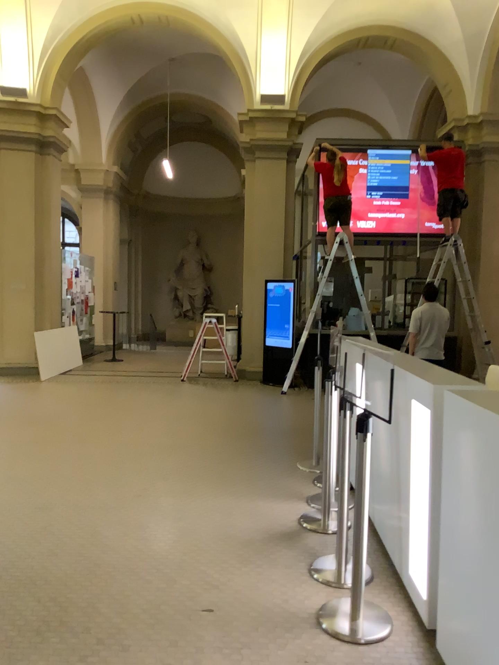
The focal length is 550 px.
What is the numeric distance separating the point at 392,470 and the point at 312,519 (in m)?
0.79

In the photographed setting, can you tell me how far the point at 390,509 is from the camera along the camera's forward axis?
3.05m

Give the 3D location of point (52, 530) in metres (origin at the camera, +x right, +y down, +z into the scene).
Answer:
(-1.26, 1.26, 3.47)

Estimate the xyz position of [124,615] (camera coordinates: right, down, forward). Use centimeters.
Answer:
(-59, 134, 257)

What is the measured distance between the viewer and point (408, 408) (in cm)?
273

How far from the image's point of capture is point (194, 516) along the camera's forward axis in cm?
369

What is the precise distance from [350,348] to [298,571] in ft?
4.14

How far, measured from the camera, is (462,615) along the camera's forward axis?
2004 mm

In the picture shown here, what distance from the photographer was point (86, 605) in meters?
2.65

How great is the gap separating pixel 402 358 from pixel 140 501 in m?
2.22

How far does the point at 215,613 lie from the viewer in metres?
2.61

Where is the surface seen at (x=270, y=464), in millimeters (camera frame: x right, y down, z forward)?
(175, 1190, 4855)

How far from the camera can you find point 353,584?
2.47 meters

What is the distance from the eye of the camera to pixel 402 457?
2818 mm

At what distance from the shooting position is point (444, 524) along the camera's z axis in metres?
2.17
